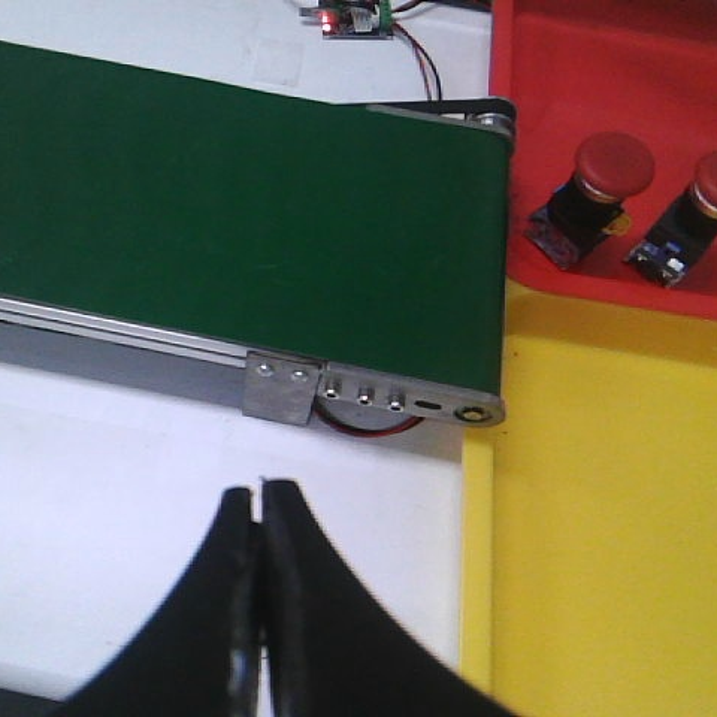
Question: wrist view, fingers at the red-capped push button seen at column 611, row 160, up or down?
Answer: up

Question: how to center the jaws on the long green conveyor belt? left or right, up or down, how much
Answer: 0.070 m left and 0.010 m up

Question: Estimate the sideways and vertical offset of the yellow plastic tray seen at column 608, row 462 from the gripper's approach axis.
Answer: 0.175 m right and 0.118 m down

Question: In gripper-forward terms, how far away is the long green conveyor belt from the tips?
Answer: 0.252 m

